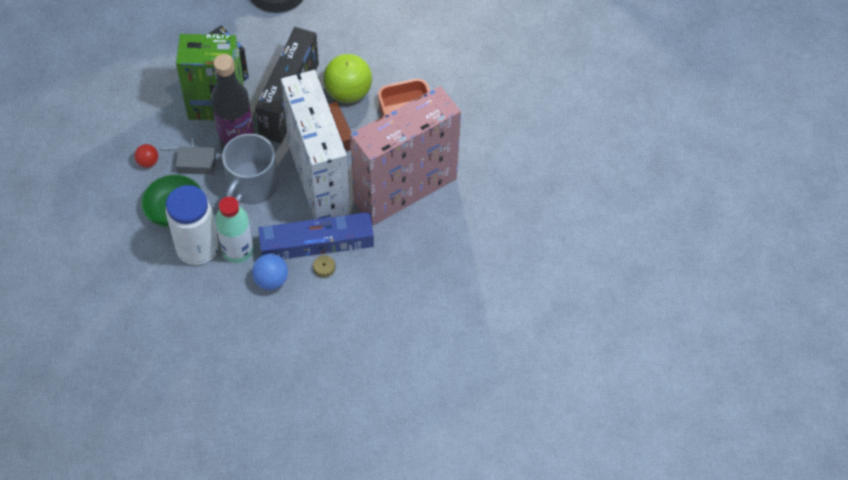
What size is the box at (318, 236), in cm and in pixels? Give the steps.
Real size ≈ 18.0 cm
Edge pixels: (260, 244), (372, 229)
Apparent size = √((372 − 260)² + (244 − 229)²) = 113 px
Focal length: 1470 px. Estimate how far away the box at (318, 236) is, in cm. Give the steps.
Depth = focal length × real size ÷ apparent size = 1470 × 18.0 ÷ 113 = 234.2 cm
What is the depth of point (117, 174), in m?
2.45
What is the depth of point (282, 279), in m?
2.31
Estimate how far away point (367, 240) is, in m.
2.36
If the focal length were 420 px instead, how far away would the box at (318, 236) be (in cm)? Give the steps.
Depth = focal length × real size ÷ apparent size = 420 × 18.0 ÷ 113 = 66.9 cm
